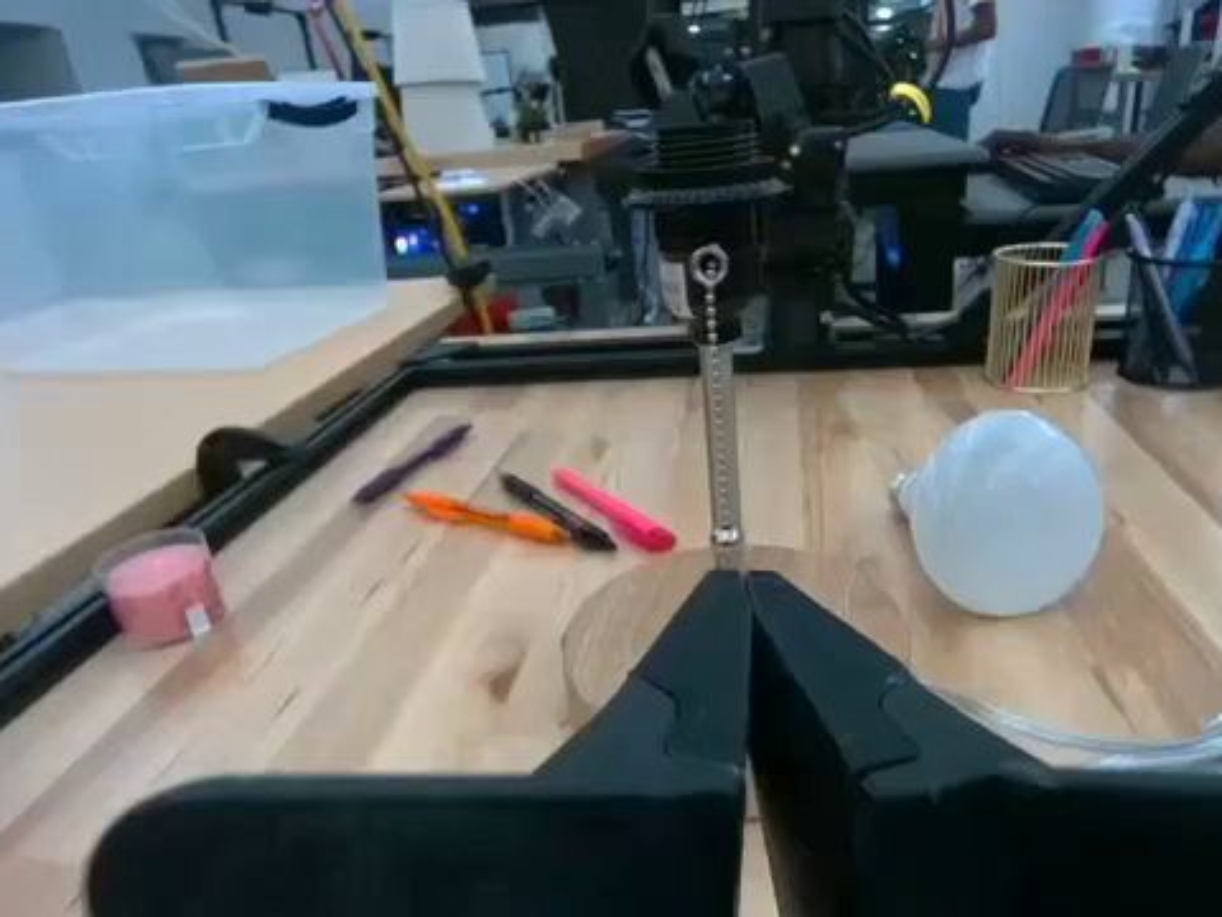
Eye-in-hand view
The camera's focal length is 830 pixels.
The physical width of the bulb at (996, 500) comes out to 8.3 cm.
